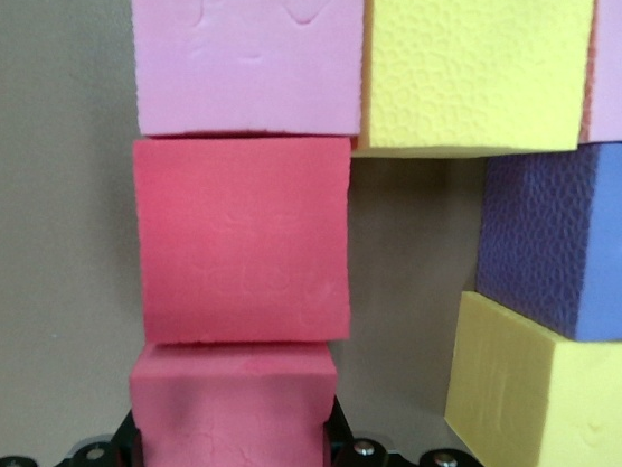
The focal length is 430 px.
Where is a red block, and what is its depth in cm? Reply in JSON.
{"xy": [233, 433], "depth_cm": 12.9}
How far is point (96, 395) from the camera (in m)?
0.195
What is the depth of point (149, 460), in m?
0.129
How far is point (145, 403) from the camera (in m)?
0.125
